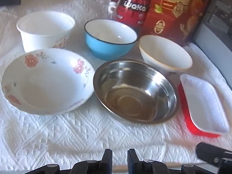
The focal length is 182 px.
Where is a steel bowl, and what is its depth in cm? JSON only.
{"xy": [136, 91], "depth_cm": 40.6}
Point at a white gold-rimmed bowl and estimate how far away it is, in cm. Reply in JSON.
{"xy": [165, 53], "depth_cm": 49.2}
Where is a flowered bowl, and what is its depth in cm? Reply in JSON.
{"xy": [47, 81], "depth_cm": 36.0}
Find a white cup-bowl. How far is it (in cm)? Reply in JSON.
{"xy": [45, 30], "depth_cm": 44.6}
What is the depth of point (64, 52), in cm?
38.4
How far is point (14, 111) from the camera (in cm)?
29.8
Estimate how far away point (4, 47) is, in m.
0.379
